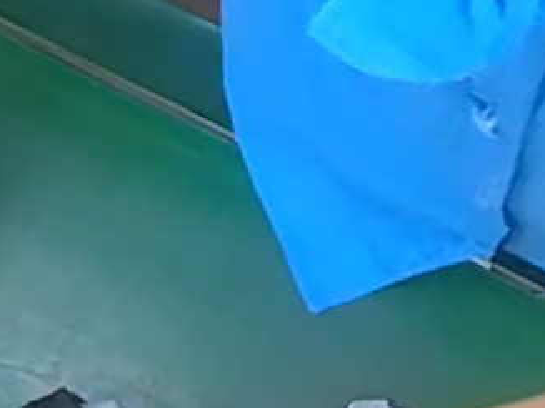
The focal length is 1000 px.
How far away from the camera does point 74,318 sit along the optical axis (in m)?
0.514

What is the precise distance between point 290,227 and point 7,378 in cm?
15.9

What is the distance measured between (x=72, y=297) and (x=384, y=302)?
0.533ft

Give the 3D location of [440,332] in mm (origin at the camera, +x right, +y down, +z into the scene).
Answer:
(84, 64, 501)

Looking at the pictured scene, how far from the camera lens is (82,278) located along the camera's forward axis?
1.757 ft

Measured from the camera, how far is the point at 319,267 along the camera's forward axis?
49.2 centimetres

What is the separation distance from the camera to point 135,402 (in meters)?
0.491

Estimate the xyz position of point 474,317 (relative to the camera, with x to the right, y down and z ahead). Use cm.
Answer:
(10.1, 5.7, 50.3)

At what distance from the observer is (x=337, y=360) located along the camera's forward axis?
499mm

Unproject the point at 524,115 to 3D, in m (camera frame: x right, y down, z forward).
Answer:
(0.068, -0.024, 0.273)

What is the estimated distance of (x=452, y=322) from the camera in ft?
1.651

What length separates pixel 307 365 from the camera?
499mm

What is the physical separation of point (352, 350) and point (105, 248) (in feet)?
0.483

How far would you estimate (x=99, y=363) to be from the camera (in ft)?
1.635

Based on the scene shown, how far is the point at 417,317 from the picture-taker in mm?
505
